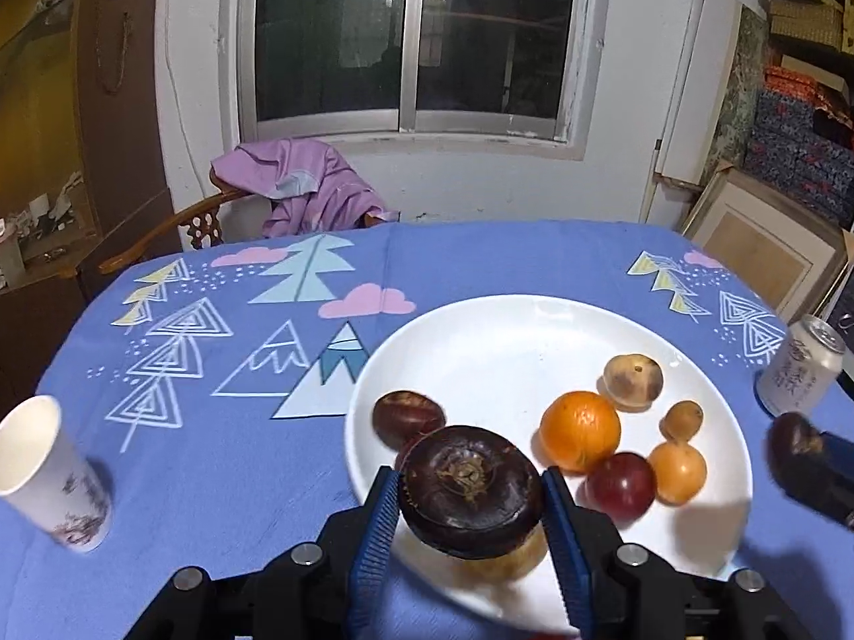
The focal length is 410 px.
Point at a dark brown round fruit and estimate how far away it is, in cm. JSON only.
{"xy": [402, 415], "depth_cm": 22.5}
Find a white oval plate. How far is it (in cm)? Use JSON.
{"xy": [494, 361], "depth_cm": 30.5}
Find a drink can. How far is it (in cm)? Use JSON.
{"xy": [802, 370], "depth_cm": 25.6}
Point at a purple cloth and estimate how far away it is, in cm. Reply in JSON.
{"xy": [317, 194], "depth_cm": 83.5}
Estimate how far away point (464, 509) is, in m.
0.104
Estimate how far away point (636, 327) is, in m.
0.309
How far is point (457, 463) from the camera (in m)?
0.114
